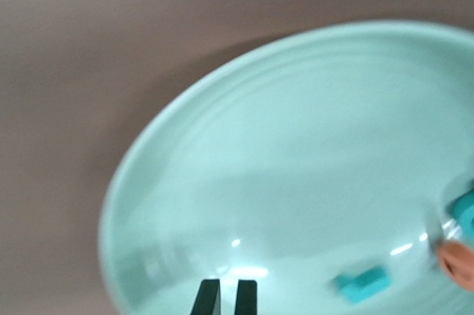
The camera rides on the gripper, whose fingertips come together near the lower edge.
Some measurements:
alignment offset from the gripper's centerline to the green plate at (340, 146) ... right by 45 millimetres / up by 63 millimetres
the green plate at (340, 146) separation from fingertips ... 79 millimetres
